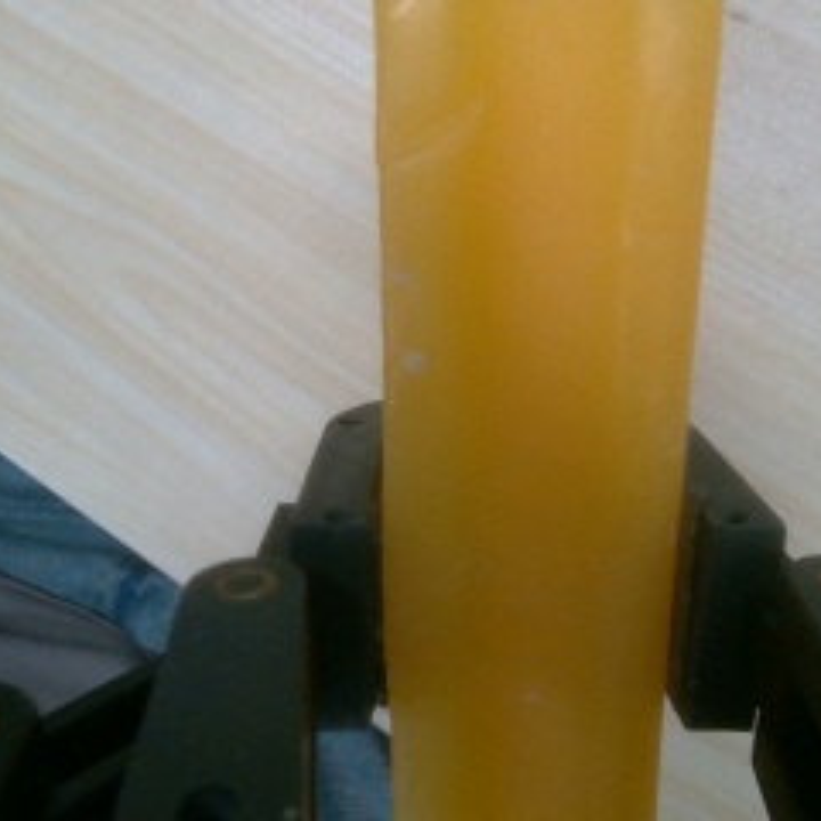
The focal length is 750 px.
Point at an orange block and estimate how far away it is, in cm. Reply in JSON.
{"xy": [538, 343], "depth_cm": 6.9}
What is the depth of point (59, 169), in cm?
19.2
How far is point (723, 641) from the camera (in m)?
0.076
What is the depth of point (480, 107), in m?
0.065
